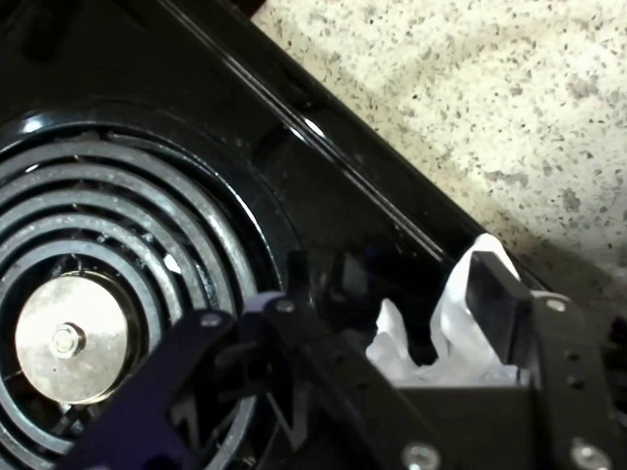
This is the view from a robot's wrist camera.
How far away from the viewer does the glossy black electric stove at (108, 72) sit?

Around 9.5 inches.

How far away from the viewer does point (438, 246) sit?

Around 7.8 inches.

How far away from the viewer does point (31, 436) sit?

Around 9.1 inches.

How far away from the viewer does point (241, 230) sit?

Around 8.6 inches.

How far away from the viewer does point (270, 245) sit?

Around 8.5 inches.

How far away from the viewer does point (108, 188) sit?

Around 9.1 inches.

